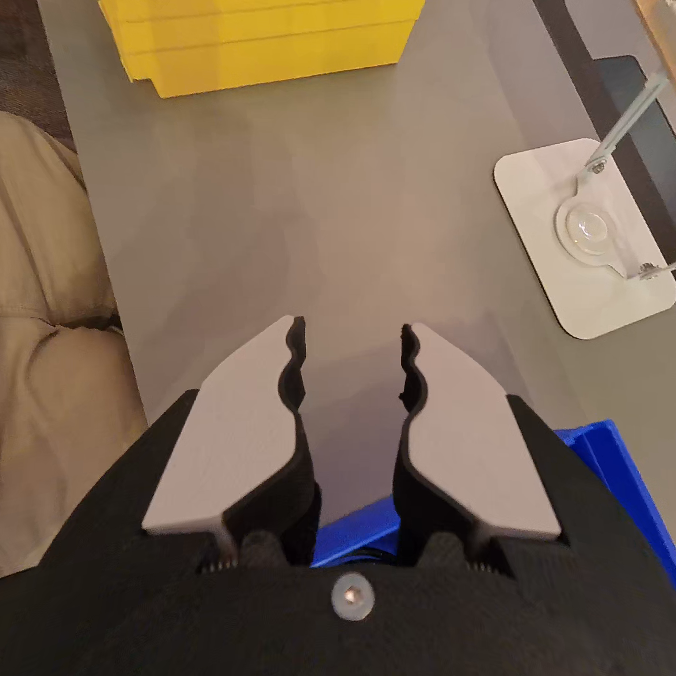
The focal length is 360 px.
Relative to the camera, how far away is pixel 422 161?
39.9cm

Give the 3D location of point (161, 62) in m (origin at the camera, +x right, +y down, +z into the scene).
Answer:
(-0.155, -0.243, 0.336)

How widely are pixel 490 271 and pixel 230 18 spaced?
0.329 m

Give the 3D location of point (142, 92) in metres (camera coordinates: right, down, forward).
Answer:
(-0.191, -0.240, 0.372)

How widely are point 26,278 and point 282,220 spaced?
0.775ft

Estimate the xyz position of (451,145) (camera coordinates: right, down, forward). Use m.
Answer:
(0.131, -0.216, 0.410)

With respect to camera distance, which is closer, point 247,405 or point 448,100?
point 247,405

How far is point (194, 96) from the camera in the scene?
37.9 cm

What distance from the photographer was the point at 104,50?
377 mm

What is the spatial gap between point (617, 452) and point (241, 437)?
11.12 inches

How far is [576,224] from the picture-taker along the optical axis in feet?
1.291

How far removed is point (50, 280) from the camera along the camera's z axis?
0.359 meters

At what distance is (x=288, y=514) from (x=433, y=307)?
31.5 cm

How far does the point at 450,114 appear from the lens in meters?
0.420

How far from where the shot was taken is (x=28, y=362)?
1.040 feet

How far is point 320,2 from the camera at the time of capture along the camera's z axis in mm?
328

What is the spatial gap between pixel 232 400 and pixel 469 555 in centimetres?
6.1

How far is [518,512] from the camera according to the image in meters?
0.062

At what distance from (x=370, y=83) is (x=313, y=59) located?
69 millimetres
